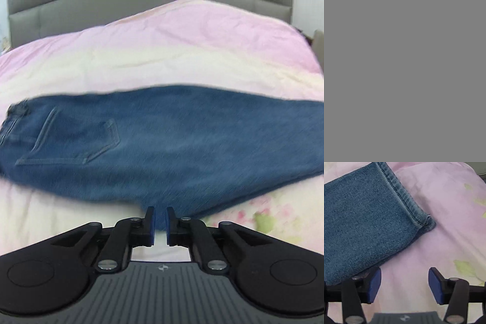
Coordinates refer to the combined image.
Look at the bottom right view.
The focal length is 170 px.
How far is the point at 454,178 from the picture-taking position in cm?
26.5

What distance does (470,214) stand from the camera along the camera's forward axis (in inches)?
8.37

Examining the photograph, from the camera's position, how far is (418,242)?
0.686ft

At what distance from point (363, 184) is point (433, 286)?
217 mm

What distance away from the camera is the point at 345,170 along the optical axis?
0.982ft

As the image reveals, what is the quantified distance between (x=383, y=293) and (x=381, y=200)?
0.432ft

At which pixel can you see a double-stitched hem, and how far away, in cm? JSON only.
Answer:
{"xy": [401, 193], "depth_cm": 23.3}

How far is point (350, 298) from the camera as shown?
7.3 centimetres

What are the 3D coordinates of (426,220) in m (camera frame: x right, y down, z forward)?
(0.027, -0.028, 0.205)

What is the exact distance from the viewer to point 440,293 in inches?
3.64

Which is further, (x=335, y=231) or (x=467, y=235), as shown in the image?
(x=335, y=231)

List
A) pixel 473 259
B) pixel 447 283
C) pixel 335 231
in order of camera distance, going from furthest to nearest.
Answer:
pixel 335 231 → pixel 473 259 → pixel 447 283

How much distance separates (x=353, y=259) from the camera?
201mm

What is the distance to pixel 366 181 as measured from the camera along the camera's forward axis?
0.26m

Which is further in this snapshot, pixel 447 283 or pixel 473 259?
pixel 473 259

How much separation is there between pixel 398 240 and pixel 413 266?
37 mm

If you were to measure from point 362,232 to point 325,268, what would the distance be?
70mm

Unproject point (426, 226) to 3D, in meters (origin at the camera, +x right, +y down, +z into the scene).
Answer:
(0.027, -0.021, 0.209)
